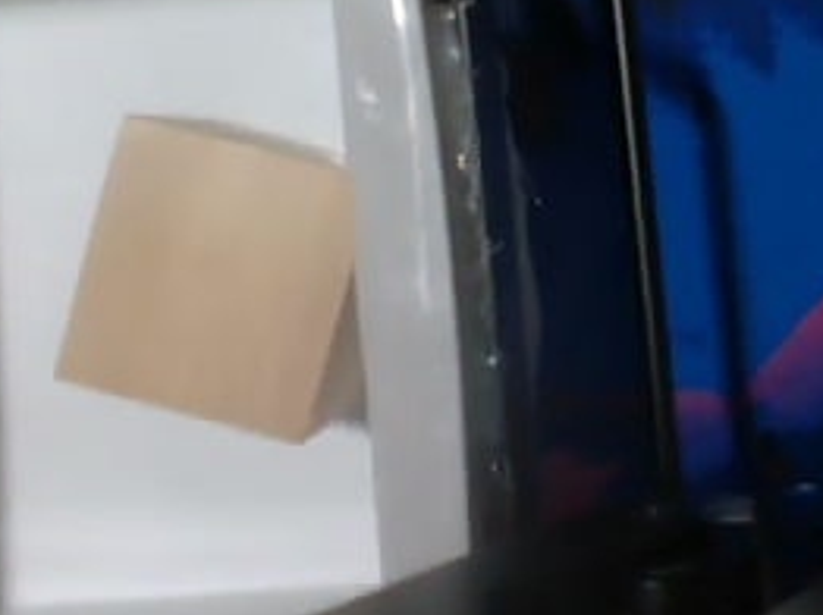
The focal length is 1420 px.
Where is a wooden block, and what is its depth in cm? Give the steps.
Position in the image: (208, 287)
Endpoints: (197, 417), (272, 138)
Size in the image = √((272 - 197)² + (417 - 138)²) = 289 px
Real size ≈ 5.2 cm
Distance = focal length × real size / size in the image = 1420 × 5.2 / 289 = 25.6 cm
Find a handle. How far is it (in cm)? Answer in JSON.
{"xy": [642, 208], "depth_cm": 24.8}
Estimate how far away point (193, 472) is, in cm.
30.7
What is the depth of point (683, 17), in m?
0.40
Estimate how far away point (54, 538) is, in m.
0.31
